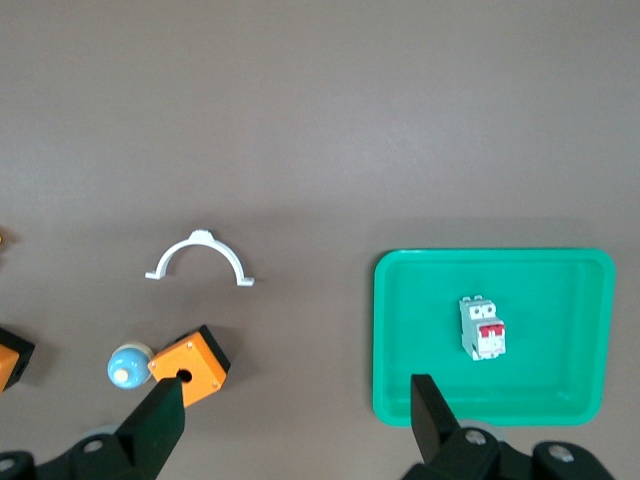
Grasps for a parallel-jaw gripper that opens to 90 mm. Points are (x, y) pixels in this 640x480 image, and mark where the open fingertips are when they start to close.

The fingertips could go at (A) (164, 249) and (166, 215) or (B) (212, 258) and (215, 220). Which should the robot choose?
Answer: B

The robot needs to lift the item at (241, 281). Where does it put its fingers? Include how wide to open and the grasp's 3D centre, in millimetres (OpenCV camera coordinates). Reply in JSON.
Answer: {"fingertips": [[202, 249], [203, 222]], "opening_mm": 38, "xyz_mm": [-168, -8, 546]}

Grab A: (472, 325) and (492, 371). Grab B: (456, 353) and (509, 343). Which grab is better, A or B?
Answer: B

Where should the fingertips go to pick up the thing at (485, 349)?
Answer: [[458, 333], [506, 326]]

